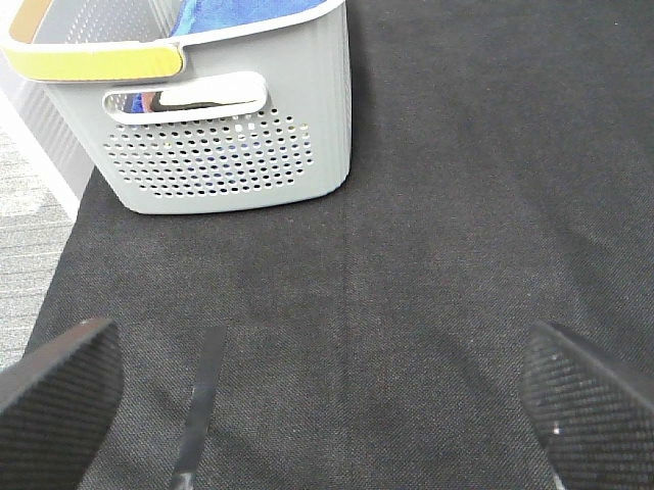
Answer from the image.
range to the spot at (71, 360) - 9.6 cm.
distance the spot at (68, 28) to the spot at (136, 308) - 24.1 cm.
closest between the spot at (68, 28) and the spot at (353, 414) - The spot at (353, 414).
